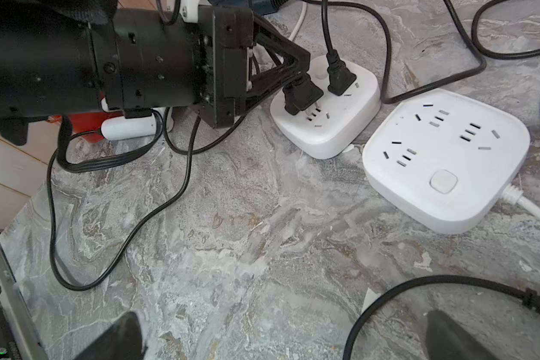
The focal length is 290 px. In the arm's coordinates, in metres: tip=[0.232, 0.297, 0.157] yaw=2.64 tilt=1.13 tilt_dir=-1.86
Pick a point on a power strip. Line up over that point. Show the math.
Power strip: pixel (336, 133)
Where the gripper would land: (369, 359)
Error right in the picture: about 0.001 m
Error up in the picture: about 0.167 m
Picture right, in the arm's axes = (cos(yaw), sin(yaw)) = (cos(2.64), sin(2.64)) = (-0.877, 0.481)
Picture up, in the arm's axes = (-sin(yaw), cos(yaw)) = (-0.481, -0.877)
Move = error right * picture right + error up * picture up = 0.001 * (-0.877, 0.481) + 0.167 * (-0.481, -0.877) = (-0.081, -0.146) m
Target = tip + move = (0.232, 0.297) + (-0.081, -0.146) = (0.151, 0.151) m
Distance to move = sqrt((-0.081)^2 + (-0.146)^2) = 0.167 m
Lined up to begin with (within 0.02 m)? 0.167 >= 0.02, so no
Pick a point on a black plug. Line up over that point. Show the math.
Black plug: pixel (303, 95)
Where the gripper would land: (369, 359)
Error right in the picture: about -0.021 m
Error up in the picture: about 0.198 m
Picture right, in the arm's axes = (cos(yaw), sin(yaw)) = (cos(2.64), sin(2.64)) = (-0.877, 0.481)
Picture up, in the arm's axes = (-sin(yaw), cos(yaw)) = (-0.481, -0.877)
Move = error right * picture right + error up * picture up = -0.021 * (-0.877, 0.481) + 0.198 * (-0.481, -0.877) = (-0.077, -0.184) m
Target = tip + move = (0.232, 0.297) + (-0.077, -0.184) = (0.155, 0.113) m
Distance to move = sqrt((-0.077)^2 + (-0.184)^2) = 0.199 m
Lined up to begin with (within 0.02 m)? 0.199 >= 0.02, so no
